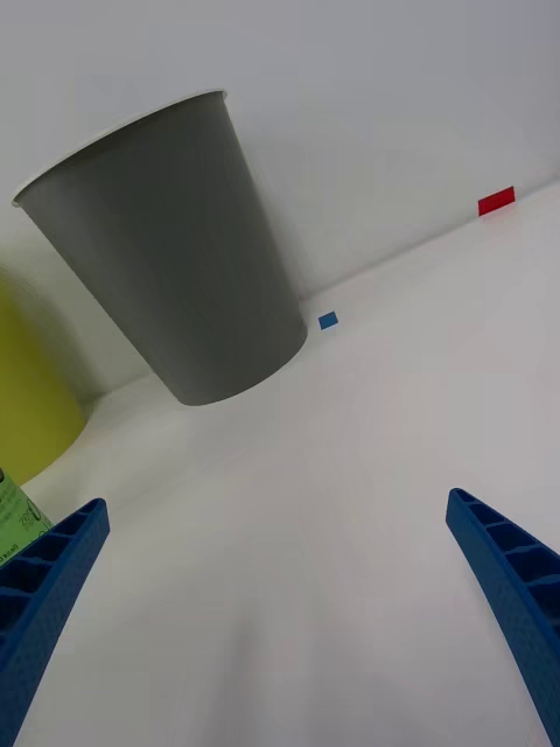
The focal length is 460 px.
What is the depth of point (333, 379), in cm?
36.7
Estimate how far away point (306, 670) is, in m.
0.176
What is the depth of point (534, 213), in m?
0.483
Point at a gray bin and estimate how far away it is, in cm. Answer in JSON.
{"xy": [188, 269], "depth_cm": 36.6}
